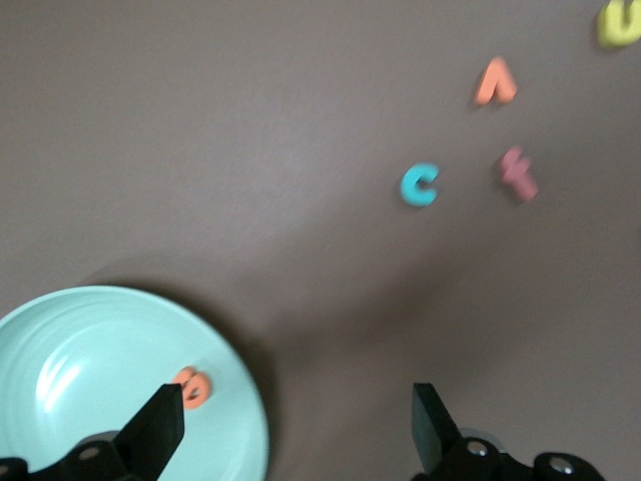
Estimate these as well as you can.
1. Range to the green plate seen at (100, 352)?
The green plate seen at (100, 352) sits about 25.7cm away.
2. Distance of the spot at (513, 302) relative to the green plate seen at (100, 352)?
About 27.8cm apart.
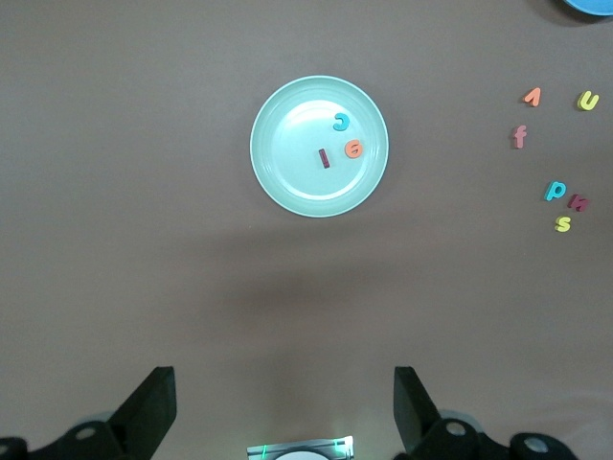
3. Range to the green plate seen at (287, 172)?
The green plate seen at (287, 172) sits about 55.4cm away.
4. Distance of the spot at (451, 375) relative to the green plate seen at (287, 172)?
About 45.8cm apart.
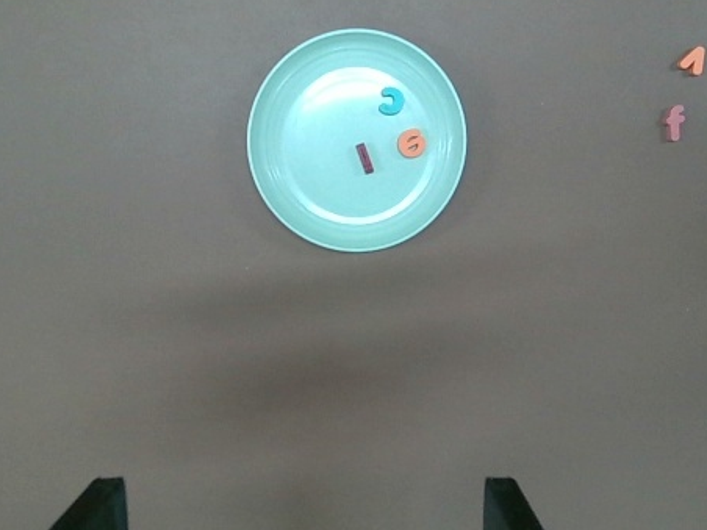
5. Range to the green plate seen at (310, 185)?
The green plate seen at (310, 185) sits about 57.0cm away.
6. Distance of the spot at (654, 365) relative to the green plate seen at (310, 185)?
About 40.3cm apart.
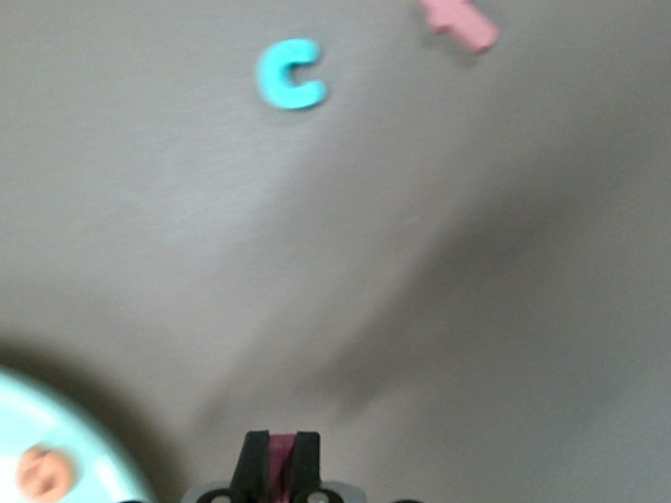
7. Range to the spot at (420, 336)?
The spot at (420, 336) sits about 21.0cm away.
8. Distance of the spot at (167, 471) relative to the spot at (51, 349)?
About 7.4cm apart.
